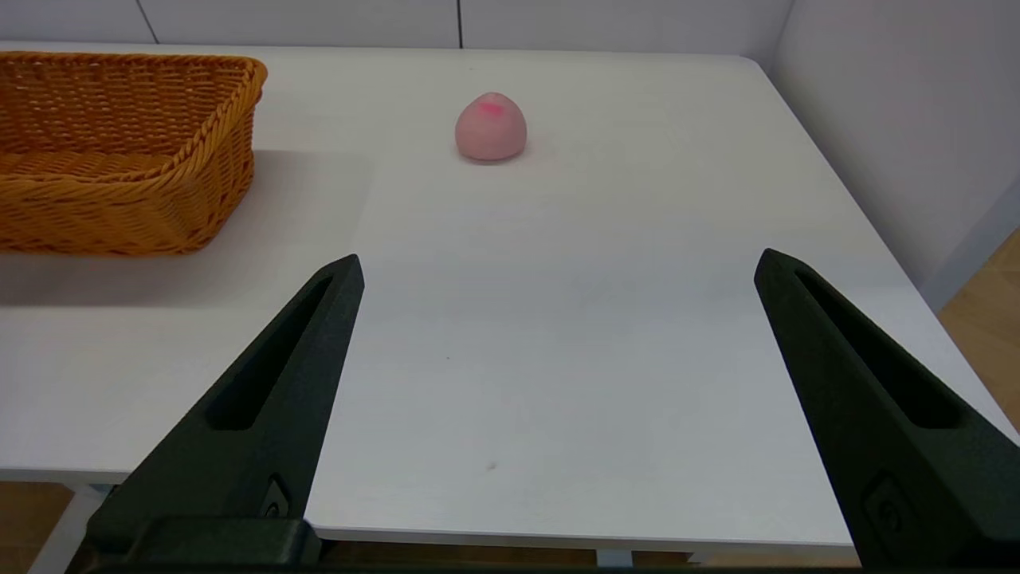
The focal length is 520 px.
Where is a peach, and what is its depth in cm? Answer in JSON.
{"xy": [492, 128], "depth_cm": 44.9}
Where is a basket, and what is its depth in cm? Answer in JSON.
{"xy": [119, 151], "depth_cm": 47.3}
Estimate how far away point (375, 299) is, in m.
0.349
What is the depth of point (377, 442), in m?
0.273
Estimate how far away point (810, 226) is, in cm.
40.5
